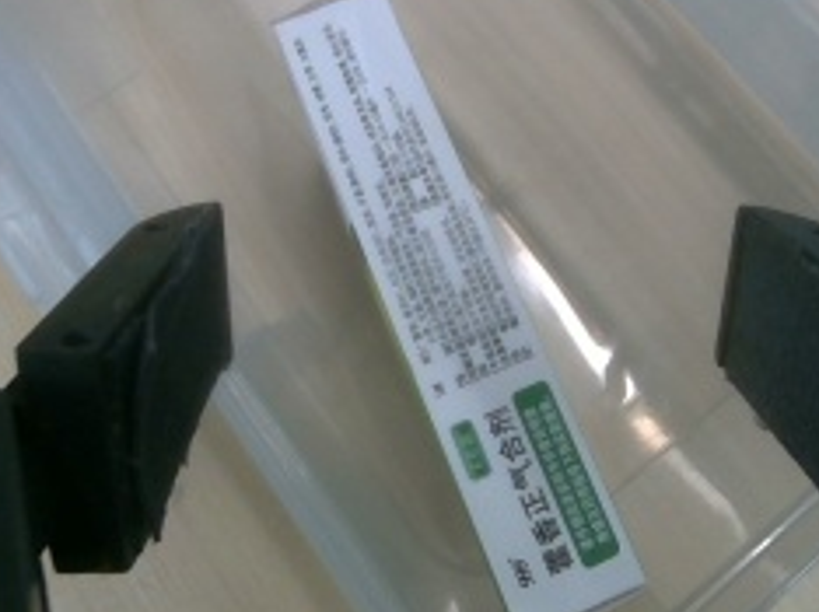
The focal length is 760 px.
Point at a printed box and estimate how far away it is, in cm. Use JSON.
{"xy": [453, 306], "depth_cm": 15.8}
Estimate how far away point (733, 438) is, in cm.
24.7
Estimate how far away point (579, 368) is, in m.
0.25
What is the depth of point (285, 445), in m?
0.16
